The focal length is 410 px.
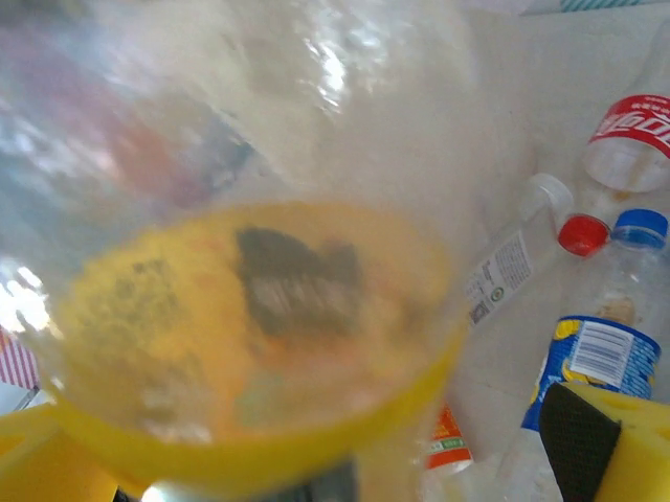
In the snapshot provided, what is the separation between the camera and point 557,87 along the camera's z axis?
44.2 centimetres

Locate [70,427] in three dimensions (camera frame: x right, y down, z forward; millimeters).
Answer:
(-47, 32, 74)

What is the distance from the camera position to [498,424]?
294mm

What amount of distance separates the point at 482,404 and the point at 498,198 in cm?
16.6

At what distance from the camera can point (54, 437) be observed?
69mm

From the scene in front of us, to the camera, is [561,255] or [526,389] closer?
[526,389]

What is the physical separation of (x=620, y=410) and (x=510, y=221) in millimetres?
283

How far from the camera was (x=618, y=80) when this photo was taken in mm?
407

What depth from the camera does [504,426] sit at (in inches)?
11.46

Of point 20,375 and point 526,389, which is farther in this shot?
point 20,375

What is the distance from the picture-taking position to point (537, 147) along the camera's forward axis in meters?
0.411

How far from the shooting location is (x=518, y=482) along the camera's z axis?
229mm

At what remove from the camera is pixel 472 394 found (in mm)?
314

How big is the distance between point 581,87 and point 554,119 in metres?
0.048

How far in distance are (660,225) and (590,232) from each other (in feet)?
0.131

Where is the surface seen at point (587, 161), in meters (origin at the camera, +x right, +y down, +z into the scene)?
(0.215, -0.076, 0.340)

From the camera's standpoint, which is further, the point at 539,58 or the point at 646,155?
the point at 539,58

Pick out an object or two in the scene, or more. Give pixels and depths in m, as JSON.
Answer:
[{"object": "red-labelled bottle", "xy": [633, 126], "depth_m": 0.302}]
